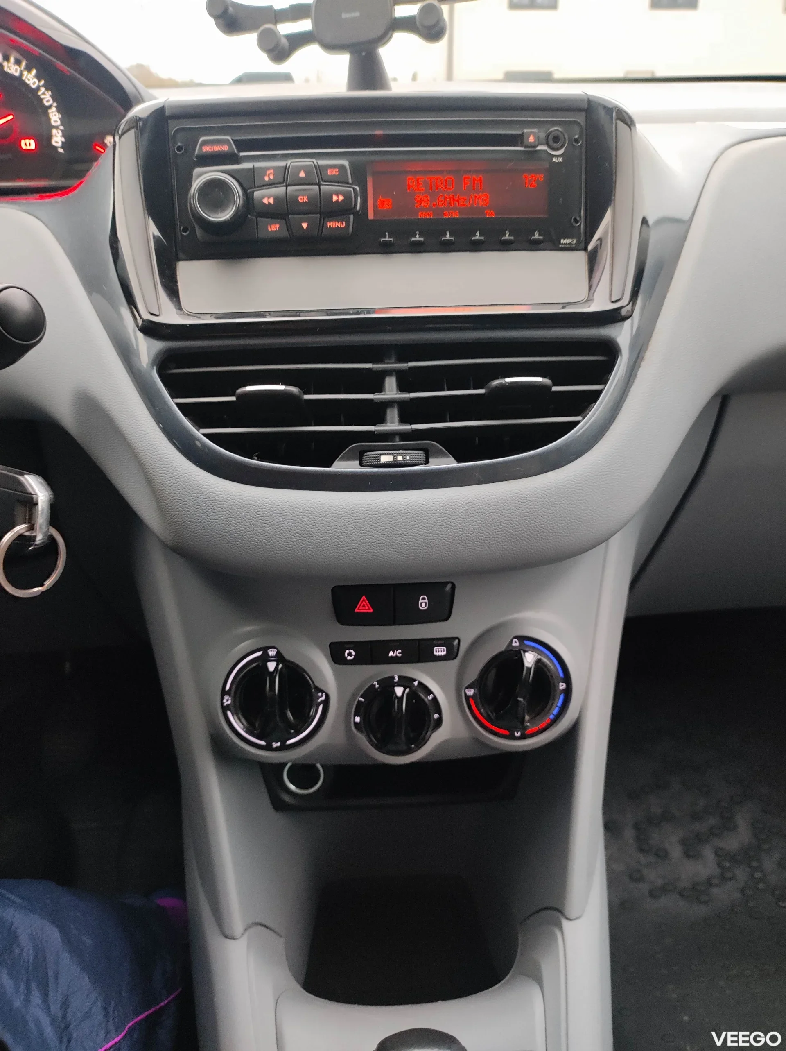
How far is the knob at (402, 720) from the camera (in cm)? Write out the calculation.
Opposite edges: (353, 715), (441, 715)
Real size ≈ 4.6 cm
Size in the image = 441 - 353 = 88 px
Focal length ≈ 760 px
Distance from the camera = focal length × real size / size in the image = 760 × 4.6 / 88 = 39.7 cm
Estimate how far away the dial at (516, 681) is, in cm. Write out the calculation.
Opposite edges: (484, 728), (557, 655)
Real size ≈ 5.4 cm
Size in the image = √((557 - 484)² + (728 - 655)²) = 103 px
Distance from the camera = focal length × real size / size in the image = 760 × 5.4 / 103 = 39.8 cm
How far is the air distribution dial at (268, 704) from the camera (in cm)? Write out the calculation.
Opposite edges: (237, 661), (311, 735)
Real size ≈ 5.5 cm
Size in the image = √((311 - 237)² + (735 - 661)²) = 105 px
Distance from the camera = focal length × real size / size in the image = 760 × 5.5 / 105 = 39.8 cm
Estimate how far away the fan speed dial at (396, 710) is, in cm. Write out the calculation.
Opposite edges: (353, 715), (441, 715)
Real size ≈ 4.6 cm
Size in the image = 441 - 353 = 88 px
Distance from the camera = focal length × real size / size in the image = 760 × 4.6 / 88 = 39.7 cm
